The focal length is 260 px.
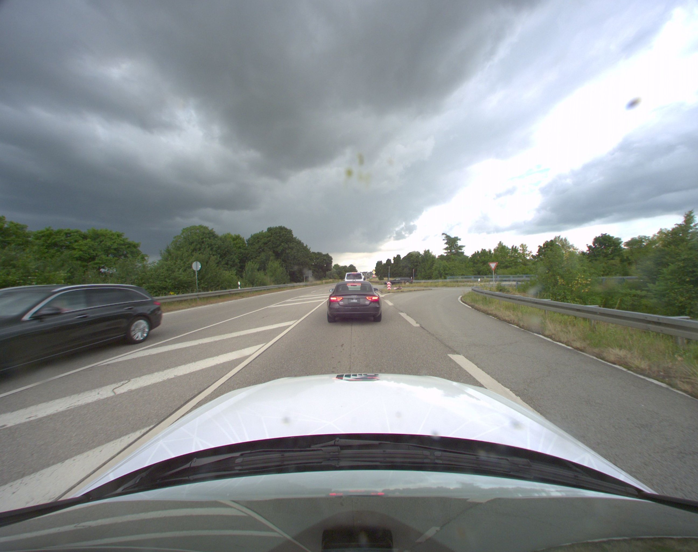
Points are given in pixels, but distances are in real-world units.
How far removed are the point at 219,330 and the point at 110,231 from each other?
42.3m

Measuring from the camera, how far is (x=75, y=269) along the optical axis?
1170cm

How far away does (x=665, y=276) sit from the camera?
11.9 metres

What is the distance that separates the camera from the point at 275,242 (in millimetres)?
50396

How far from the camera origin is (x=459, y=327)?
24.9 ft

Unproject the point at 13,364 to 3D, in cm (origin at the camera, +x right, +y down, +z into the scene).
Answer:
(-535, 139, 410)

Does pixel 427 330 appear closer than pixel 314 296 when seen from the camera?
Yes

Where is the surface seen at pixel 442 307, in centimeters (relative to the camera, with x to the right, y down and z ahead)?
(419, 157, 1244)

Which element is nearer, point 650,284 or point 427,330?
point 427,330

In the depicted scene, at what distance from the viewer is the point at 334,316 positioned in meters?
8.09

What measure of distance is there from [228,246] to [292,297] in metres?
29.8

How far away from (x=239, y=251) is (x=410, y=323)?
168 ft

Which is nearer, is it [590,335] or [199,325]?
[590,335]

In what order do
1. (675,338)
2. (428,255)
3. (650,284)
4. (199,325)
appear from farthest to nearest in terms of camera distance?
(428,255)
(650,284)
(199,325)
(675,338)

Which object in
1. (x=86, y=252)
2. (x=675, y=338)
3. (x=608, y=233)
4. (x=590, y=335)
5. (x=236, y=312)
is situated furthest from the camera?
(x=608, y=233)

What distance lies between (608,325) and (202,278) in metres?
22.0

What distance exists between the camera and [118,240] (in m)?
35.1

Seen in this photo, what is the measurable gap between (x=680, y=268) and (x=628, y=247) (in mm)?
57467

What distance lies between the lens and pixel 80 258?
3120cm

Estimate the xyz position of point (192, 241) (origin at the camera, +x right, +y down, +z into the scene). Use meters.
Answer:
(-25.55, -5.21, 41.36)

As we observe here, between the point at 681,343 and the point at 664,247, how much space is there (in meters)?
32.9

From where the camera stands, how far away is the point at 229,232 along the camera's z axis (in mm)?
55470

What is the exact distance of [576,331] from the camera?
6237mm
